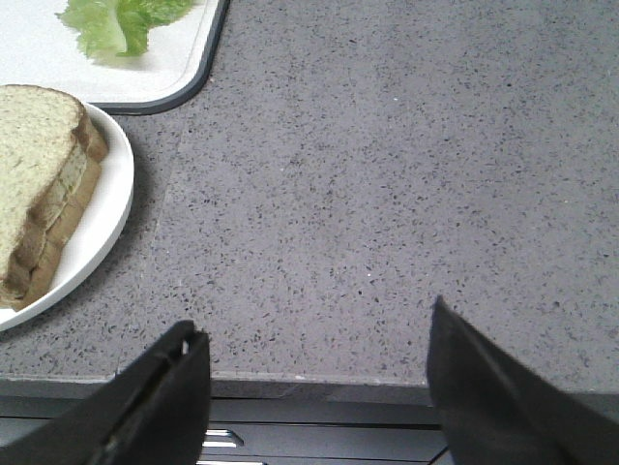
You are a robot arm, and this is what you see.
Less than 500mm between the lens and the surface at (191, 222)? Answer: yep
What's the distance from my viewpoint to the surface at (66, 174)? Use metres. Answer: approximately 0.285m
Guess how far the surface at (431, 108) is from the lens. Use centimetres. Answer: approximately 34.3cm
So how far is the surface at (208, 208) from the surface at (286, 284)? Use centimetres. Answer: approximately 7.6cm
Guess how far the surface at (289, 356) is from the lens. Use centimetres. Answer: approximately 25.1cm
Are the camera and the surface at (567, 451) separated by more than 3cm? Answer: yep
